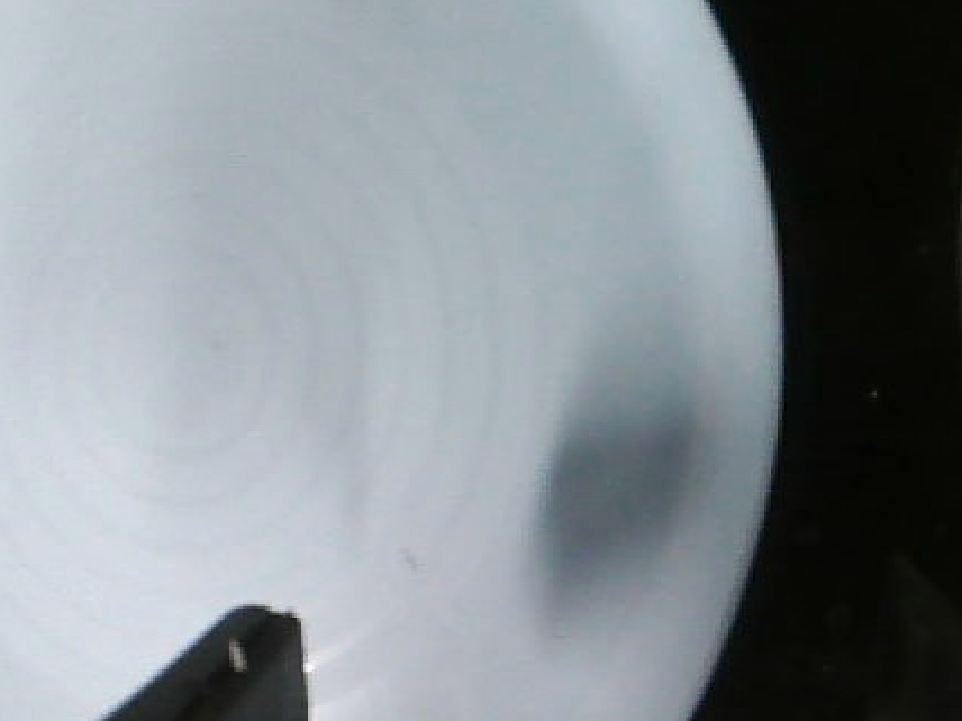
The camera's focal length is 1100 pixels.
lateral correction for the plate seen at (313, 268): Left.
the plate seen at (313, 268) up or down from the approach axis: Up.
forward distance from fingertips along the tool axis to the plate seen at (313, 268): 0.056 metres.
